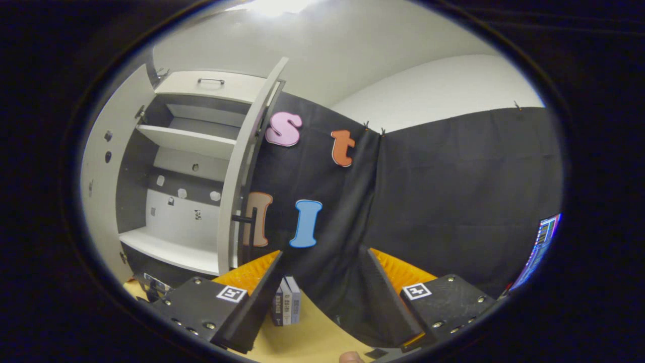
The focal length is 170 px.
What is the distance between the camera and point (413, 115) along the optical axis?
0.970 metres

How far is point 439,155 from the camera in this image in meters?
0.737

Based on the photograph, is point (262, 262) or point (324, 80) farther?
point (324, 80)

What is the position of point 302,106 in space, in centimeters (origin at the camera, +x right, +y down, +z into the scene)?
(-11.6, -54.5, 86.7)

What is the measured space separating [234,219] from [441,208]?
0.892 m

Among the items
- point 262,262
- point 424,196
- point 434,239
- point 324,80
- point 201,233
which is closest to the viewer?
point 262,262

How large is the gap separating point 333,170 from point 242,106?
2.120 ft

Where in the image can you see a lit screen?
(541, 242)

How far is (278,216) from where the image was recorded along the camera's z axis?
79.3cm

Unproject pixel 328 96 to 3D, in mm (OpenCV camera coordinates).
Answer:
(89, -1256, 1735)

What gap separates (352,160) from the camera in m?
1.011

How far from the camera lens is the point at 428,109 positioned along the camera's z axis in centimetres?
86.6

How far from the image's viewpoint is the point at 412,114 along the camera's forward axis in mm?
975

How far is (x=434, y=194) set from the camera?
2.377 feet

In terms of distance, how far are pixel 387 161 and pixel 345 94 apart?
1.250 m

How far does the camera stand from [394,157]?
3.292 ft

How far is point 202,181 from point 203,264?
0.375 metres

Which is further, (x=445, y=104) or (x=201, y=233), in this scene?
(x=445, y=104)
